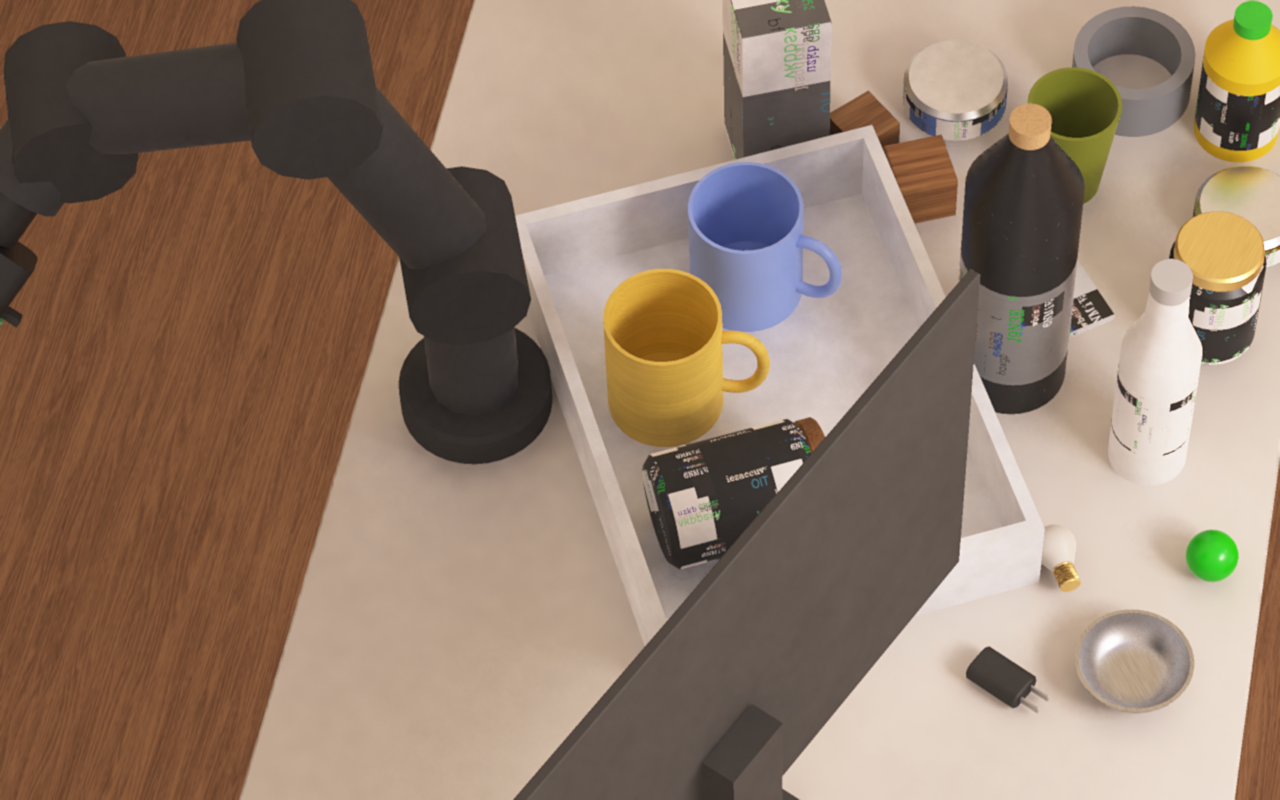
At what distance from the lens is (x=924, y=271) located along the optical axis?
3.04 m

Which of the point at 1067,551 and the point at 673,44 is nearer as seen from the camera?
the point at 1067,551

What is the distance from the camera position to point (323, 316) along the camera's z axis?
4.24 meters

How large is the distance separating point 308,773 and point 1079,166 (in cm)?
78.2

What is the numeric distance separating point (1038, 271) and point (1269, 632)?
1.18 meters

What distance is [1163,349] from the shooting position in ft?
9.46

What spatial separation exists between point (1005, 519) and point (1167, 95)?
1.369 feet

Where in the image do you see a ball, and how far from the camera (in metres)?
[1212,555], 2.932 metres

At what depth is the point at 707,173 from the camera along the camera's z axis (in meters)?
3.10

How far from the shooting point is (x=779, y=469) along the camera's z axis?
9.592 feet

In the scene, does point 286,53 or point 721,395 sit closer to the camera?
point 286,53

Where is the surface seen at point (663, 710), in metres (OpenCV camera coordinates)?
(0.015, 0.194, 2.454)

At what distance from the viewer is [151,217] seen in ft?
14.17

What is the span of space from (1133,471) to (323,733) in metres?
0.65

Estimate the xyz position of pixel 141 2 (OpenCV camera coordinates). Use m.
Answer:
(-0.570, -0.455, 4.494)

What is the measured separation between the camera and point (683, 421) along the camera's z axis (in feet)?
9.90

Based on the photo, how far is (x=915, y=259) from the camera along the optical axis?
304.8cm

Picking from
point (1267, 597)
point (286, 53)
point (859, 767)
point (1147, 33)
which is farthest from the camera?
point (1267, 597)

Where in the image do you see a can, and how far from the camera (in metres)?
(955, 90), 3.194 metres
